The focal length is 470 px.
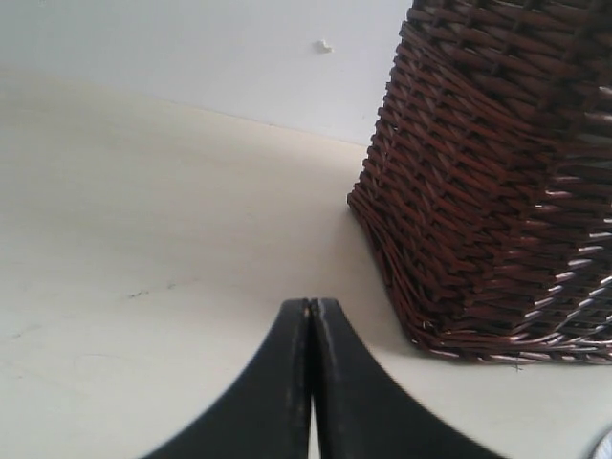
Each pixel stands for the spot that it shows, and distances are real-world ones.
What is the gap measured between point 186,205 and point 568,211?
1.062 feet

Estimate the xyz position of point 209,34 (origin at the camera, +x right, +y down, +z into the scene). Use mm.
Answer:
(-120, -220, 601)

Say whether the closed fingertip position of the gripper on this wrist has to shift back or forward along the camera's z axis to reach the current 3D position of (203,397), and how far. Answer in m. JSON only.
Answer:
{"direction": "forward", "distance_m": 0.179}

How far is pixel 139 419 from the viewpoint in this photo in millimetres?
276

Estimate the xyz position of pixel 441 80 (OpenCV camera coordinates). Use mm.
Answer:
(104, -97, 359)

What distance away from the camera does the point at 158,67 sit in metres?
0.620

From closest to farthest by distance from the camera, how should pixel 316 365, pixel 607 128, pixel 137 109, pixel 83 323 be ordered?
pixel 316 365 → pixel 607 128 → pixel 83 323 → pixel 137 109

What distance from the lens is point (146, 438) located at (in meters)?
0.269

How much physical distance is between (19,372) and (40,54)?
45.9 cm

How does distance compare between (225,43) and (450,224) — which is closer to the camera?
(450,224)

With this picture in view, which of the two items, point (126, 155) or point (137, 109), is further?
point (137, 109)

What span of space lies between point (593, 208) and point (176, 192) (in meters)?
0.356

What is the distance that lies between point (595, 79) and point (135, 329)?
0.321m

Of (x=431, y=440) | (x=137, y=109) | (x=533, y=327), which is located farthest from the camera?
(x=137, y=109)

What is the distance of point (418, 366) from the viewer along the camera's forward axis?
369 mm

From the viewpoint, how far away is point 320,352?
91 mm

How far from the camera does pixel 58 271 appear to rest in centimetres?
35.0

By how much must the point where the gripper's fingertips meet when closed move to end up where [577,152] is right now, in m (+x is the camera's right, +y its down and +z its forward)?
(0.155, -0.064, 0.154)

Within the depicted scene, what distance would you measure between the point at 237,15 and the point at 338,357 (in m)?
0.576

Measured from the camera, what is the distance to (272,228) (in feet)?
1.535

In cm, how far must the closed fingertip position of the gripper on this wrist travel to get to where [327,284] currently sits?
30.3

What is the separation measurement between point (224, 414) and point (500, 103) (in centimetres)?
28.5

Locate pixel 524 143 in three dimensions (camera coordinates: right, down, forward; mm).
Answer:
(131, -38, 283)

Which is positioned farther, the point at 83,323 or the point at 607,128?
the point at 83,323

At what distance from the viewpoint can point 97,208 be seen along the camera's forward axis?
1.378ft

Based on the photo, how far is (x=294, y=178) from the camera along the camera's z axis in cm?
56.4

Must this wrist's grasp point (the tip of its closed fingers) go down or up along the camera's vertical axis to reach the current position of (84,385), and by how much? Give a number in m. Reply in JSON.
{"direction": "down", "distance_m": 0.074}
